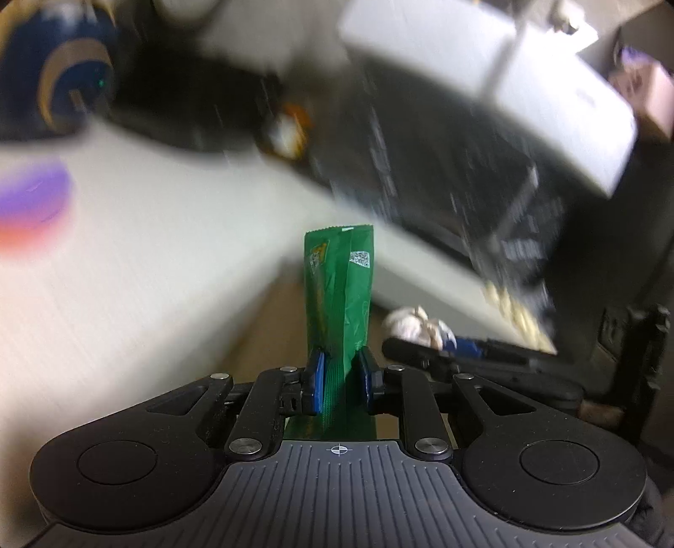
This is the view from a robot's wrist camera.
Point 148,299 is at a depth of 6.9 inches.
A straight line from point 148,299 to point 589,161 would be 22.7 inches long.
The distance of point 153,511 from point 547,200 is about 22.4 inches.
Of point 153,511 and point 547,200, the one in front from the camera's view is point 153,511.
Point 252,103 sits 16.9 inches from the camera.
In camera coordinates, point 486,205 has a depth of 18.3 inches.
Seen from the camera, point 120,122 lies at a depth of 15.5 inches.
